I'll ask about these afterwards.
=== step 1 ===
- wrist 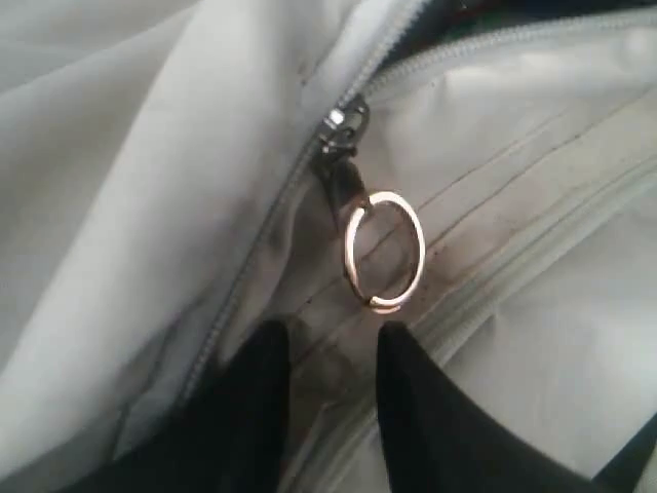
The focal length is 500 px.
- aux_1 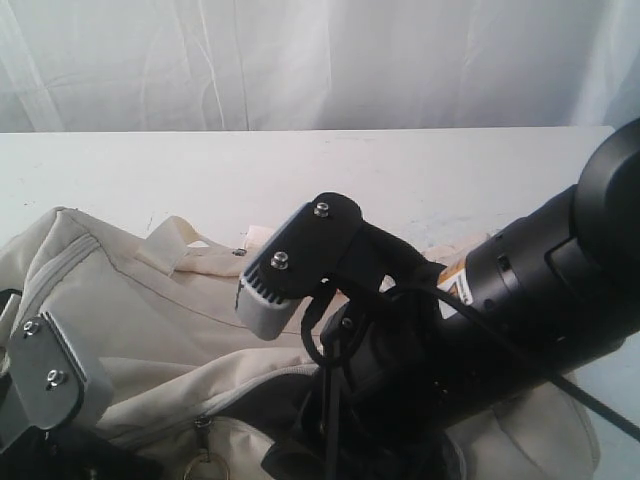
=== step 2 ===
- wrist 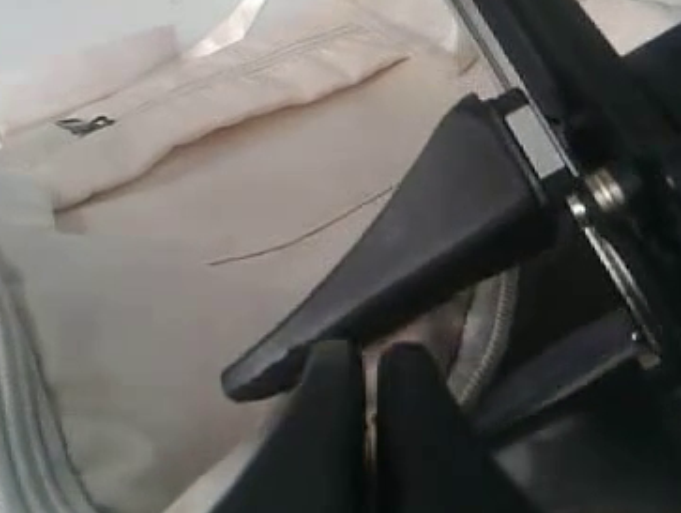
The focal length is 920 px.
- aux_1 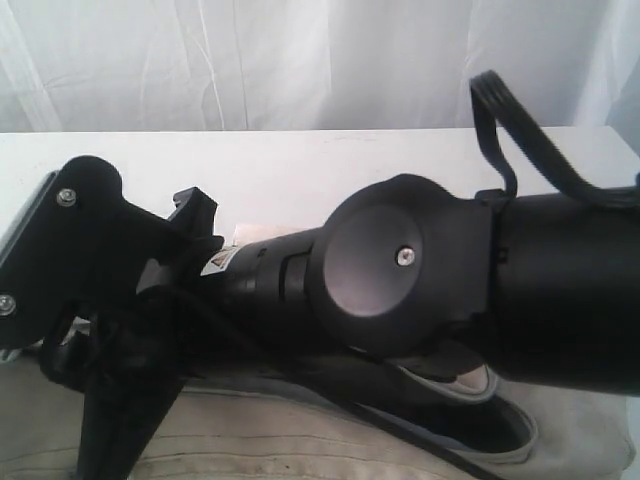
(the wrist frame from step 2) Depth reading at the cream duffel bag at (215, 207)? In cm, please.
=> 39.1
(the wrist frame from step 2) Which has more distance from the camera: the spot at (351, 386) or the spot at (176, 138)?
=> spot at (176, 138)
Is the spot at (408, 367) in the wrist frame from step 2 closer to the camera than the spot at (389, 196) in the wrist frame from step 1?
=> yes
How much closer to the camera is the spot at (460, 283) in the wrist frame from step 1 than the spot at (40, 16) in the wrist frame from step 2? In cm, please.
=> 42.0
